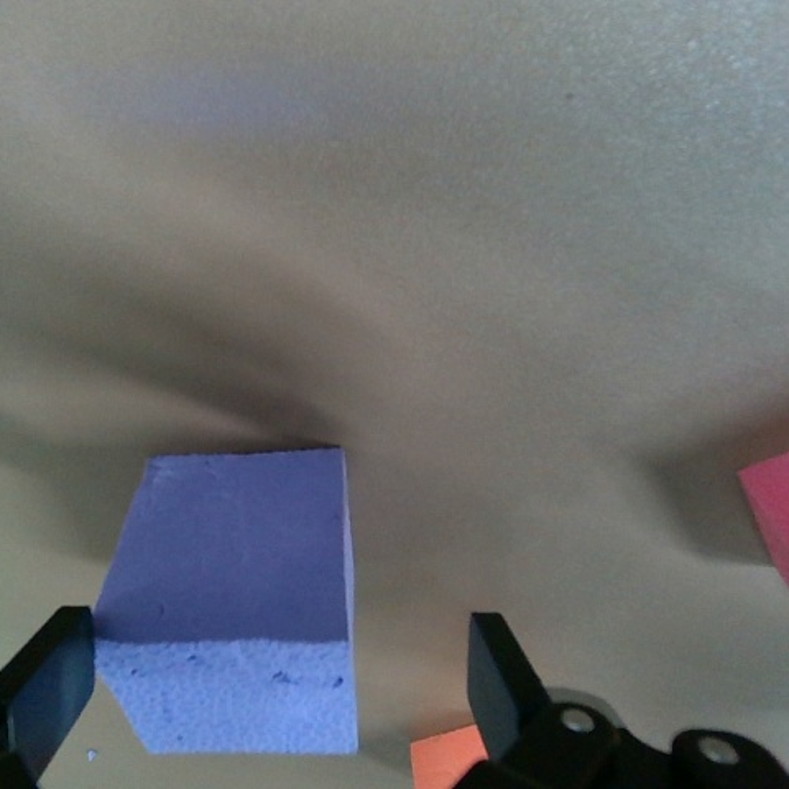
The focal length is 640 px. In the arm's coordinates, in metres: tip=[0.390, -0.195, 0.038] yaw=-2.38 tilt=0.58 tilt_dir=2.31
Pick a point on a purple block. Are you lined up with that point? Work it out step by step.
Purple block: at (224, 612)
Going straight down, the gripper lands at: (282, 642)
Error right in the image ≈ -0.012 m
Error up in the image ≈ 0.021 m
Image right, in the arm's axes = (cos(yaw), sin(yaw)) = (cos(-2.38), sin(-2.38)) = (-0.724, -0.690)
Image up, in the arm's axes = (-sin(yaw), cos(yaw)) = (0.690, -0.724)
Move = error right × image right + error up × image up = -0.012 × (-0.724, -0.690) + 0.021 × (0.690, -0.724) = (0.023, -0.007) m
Target = tip + move = (0.390, -0.195) + (0.023, -0.007) = (0.413, -0.202) m
Distance to move = √(0.023² + (-0.007)²) = 0.024 m
Lined up (within 0.02 m)? 0.024 ≥ 0.02, so no
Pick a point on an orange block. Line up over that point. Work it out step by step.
Orange block: at (442, 756)
Going straight down, the gripper lands at: (282, 642)
Error right in the image ≈ 0.066 m
Error up in the image ≈ -0.172 m
Image right, in the arm's axes = (cos(yaw), sin(yaw)) = (cos(-2.38), sin(-2.38)) = (-0.724, -0.690)
Image up, in the arm's axes = (-sin(yaw), cos(yaw)) = (0.690, -0.724)
Move = error right × image right + error up × image up = 0.066 × (-0.724, -0.690) + (-0.172) × (0.690, -0.724) = (-0.166, 0.079) m
Target = tip + move = (0.390, -0.195) + (-0.166, 0.079) = (0.224, -0.116) m
Distance to move = √((-0.166)² + 0.079²) = 0.184 m
Lined up already (within 0.02 m)? 0.184 ≥ 0.02, so no
